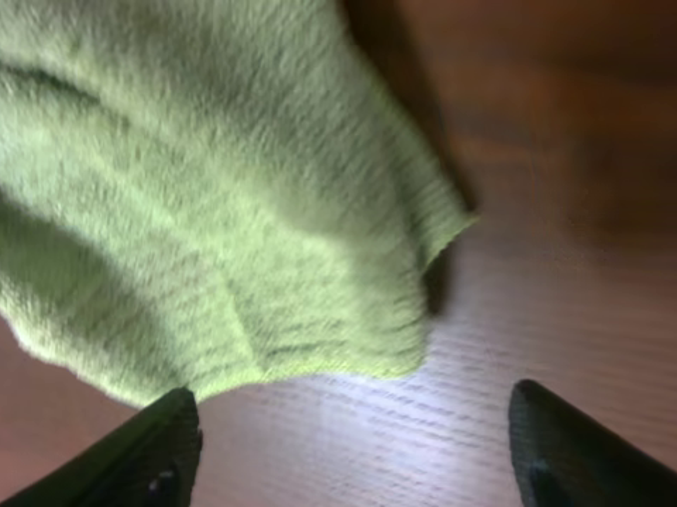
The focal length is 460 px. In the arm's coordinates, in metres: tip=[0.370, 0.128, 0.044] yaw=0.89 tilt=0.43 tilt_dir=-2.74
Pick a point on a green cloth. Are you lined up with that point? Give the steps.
Green cloth: at (174, 189)
Spot straight below the gripper: (400, 338)
Offset right in the picture ≈ -0.065 m
Offset up in the picture ≈ 0.042 m
Picture right, in the arm's axes = (cos(yaw), sin(yaw)) = (cos(0.89), sin(0.89)) = (0.629, 0.777)
Picture up, in the arm's axes = (-sin(yaw), cos(yaw)) = (-0.777, 0.629)
Move = offset right × picture right + offset up × picture up = -0.065 × (0.629, 0.777) + 0.042 × (-0.777, 0.629) = (-0.074, -0.024) m
New position = tip + move = (0.370, 0.128) + (-0.074, -0.024) = (0.296, 0.104) m
Length of the move = √((-0.074)² + (-0.024)²) = 0.078 m
Lined up (within 0.02 m)? 0.078 ≥ 0.02, so no
